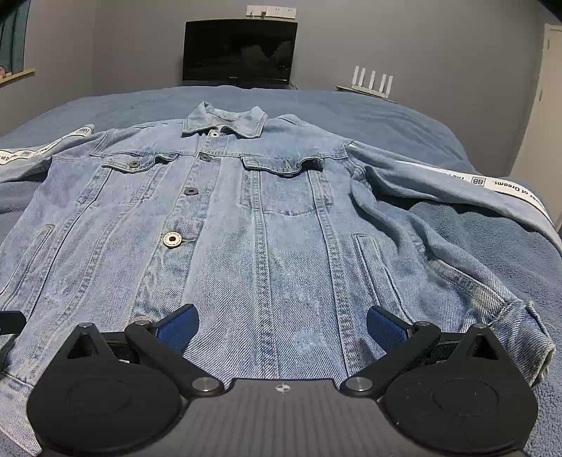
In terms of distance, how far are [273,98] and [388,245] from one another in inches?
28.14

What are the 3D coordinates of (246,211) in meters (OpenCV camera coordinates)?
(-0.045, -0.037, 0.281)

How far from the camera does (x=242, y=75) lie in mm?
1557

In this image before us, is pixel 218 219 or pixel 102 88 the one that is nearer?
pixel 218 219

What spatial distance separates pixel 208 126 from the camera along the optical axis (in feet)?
1.507

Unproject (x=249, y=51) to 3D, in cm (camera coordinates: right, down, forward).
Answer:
(-26.1, -134.3, 144.3)

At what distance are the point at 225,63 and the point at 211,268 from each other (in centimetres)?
186.2

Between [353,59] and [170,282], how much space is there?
80.90 inches

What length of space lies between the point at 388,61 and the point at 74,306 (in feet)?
7.279

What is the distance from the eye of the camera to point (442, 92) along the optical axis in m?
1.638

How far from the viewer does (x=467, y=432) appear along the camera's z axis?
33 millimetres

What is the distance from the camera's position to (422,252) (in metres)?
0.237

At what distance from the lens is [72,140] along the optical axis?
325 mm

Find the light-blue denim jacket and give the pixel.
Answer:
[274,225]

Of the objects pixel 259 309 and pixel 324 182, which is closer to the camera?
pixel 259 309

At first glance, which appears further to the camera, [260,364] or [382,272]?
[382,272]

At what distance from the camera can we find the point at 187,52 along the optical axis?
55.07 inches

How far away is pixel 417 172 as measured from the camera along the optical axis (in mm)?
338
